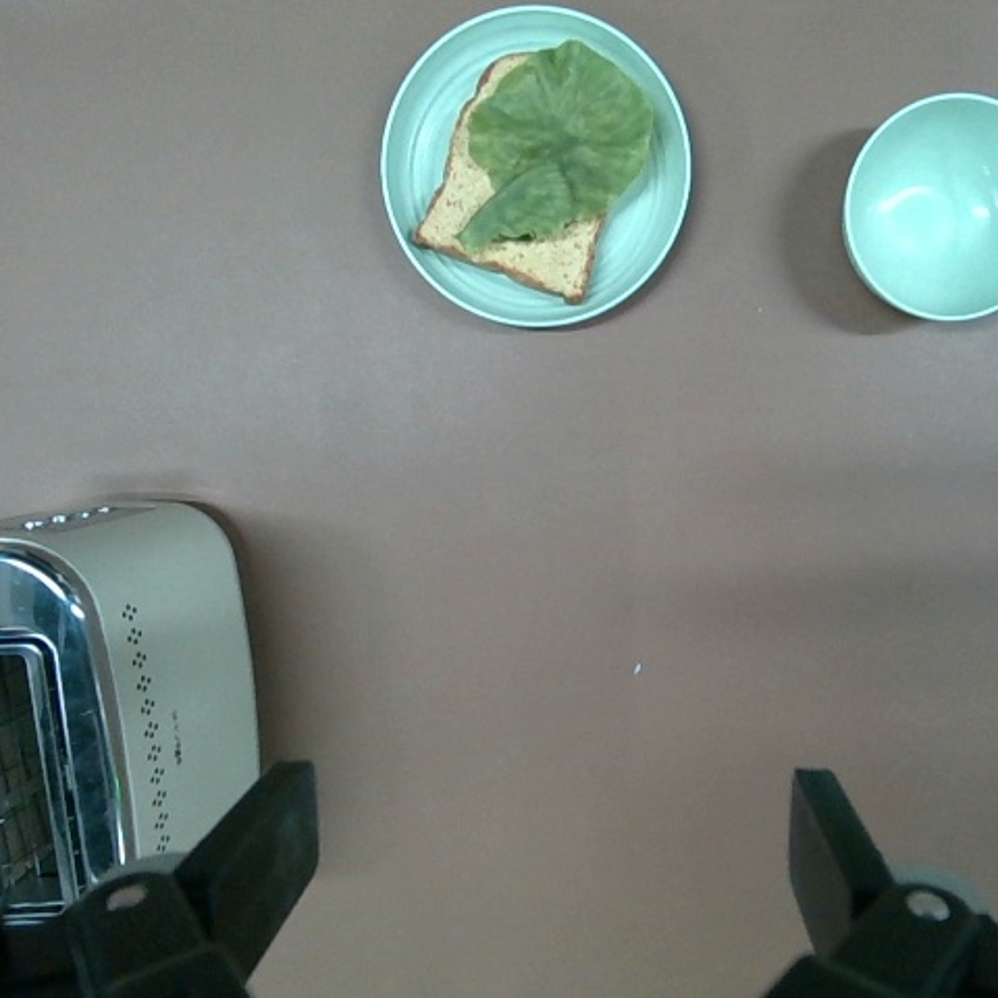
What is the vertical displacement of the bread plate at pixel column 647, row 217 from the gripper axis in the tool frame? Give it in cm. A rough figure will do. Just the number. Positive means up.
+22
Which way should the end effector shift to line up with the bread plate at pixel column 647, row 217, left or right?
right
what sideways move puts the gripper in line with the toaster? Give it in cm. A rough figure will do. Just the number. Use signs: + is right.
-24
How far forward is the bread plate at pixel column 647, row 217, measured from the fingertips along where the gripper points? Give it in cm. A rough figure will do. Just the number.
39
